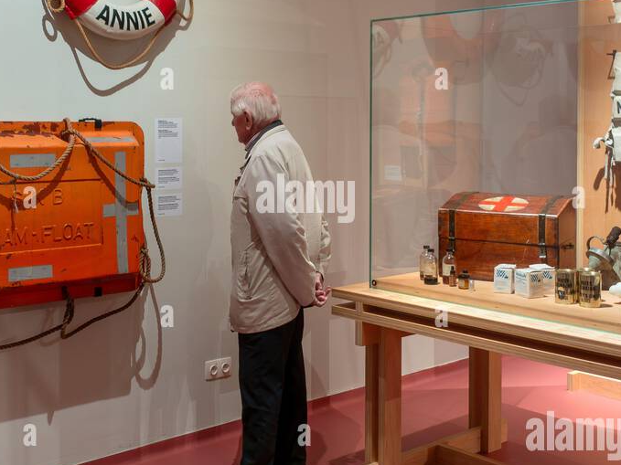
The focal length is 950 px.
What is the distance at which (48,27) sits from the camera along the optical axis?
3.70 meters

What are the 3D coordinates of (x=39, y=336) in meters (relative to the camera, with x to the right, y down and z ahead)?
(-1.07, 0.41, 3.75)

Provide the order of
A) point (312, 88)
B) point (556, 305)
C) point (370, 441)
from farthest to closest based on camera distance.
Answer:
point (312, 88)
point (370, 441)
point (556, 305)

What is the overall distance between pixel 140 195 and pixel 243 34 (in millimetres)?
1044

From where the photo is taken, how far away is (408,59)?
3759 millimetres

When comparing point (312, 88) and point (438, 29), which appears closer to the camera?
point (438, 29)

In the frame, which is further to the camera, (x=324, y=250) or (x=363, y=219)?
(x=363, y=219)

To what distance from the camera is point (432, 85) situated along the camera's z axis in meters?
3.76

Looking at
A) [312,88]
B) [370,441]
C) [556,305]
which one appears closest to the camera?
[556,305]

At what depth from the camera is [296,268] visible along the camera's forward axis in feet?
11.4

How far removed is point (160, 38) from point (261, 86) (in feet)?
2.29

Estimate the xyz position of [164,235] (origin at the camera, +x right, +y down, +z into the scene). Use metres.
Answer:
(-0.64, 0.01, 4.12)

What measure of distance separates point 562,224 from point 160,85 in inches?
70.8

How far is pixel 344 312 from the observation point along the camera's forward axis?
145 inches

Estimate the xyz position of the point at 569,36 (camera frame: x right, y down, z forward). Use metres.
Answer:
(0.90, -0.68, 3.31)

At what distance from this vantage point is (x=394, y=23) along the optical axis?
12.4 ft

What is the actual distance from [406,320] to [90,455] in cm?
147

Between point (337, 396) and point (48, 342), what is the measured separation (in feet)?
5.70

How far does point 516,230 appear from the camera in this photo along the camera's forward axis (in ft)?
11.3

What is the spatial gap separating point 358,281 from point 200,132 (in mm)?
1326

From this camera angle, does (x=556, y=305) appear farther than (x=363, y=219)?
No

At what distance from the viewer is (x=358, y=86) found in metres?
4.98

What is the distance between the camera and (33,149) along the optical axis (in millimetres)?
3453
